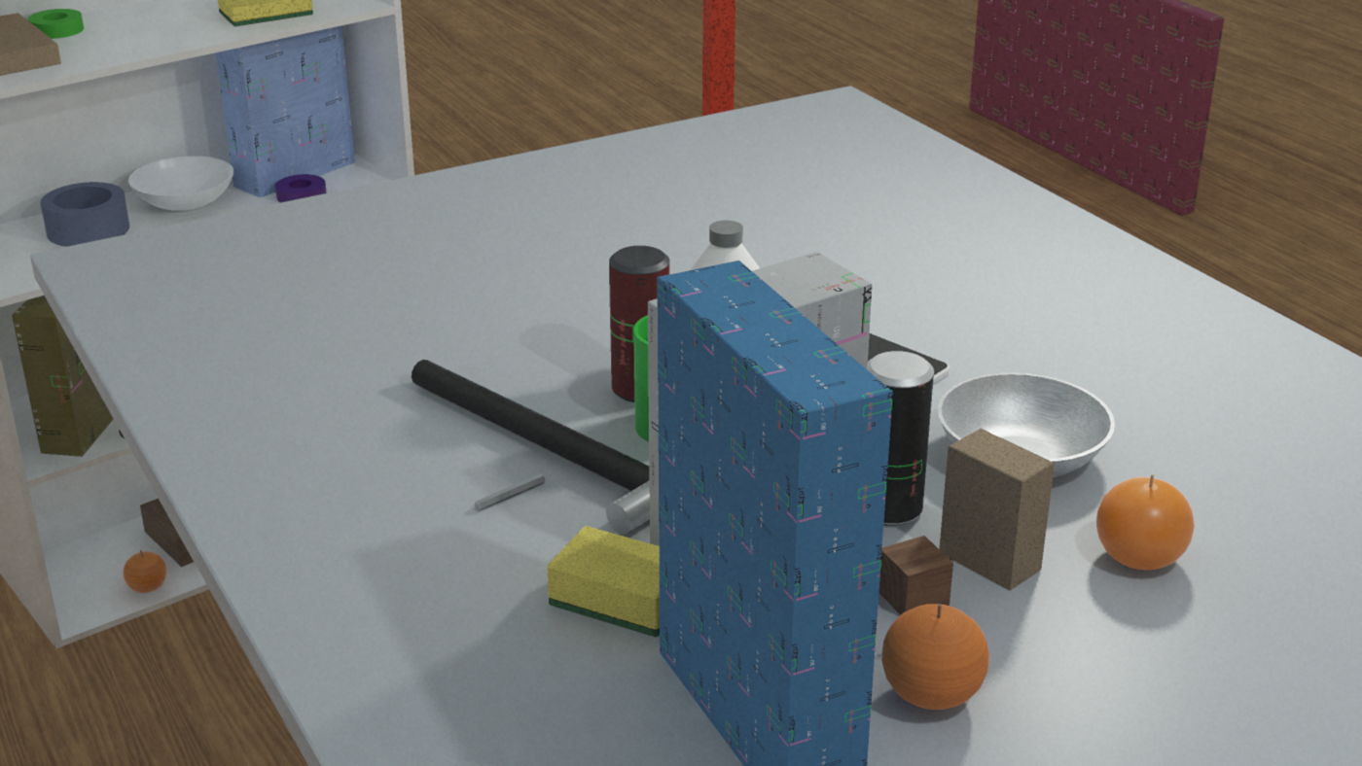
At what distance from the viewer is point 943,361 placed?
164.2 cm

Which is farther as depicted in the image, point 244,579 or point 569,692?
point 244,579

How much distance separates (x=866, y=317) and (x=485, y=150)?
112.71 inches

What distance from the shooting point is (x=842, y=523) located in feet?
3.340

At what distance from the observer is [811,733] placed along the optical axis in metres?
1.088

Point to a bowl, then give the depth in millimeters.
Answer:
(1030, 416), 1528 millimeters

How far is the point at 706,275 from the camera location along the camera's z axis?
1.116 m

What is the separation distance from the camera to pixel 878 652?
49.76 inches

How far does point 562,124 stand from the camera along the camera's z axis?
4.201 m

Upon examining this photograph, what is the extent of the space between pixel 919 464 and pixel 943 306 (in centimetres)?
39.1

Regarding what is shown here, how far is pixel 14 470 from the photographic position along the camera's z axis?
2328 mm

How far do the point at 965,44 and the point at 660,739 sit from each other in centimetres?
379.6

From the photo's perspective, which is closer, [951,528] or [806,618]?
[806,618]

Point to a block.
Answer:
(914, 574)

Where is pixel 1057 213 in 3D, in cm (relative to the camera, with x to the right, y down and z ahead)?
(41.3, -18.6, 193.5)

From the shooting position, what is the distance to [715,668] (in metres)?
1.168

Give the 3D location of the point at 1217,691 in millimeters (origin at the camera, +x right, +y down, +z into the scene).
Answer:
(373, 215, 1226)

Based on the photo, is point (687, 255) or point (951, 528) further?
point (687, 255)

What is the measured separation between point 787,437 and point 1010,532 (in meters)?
0.376
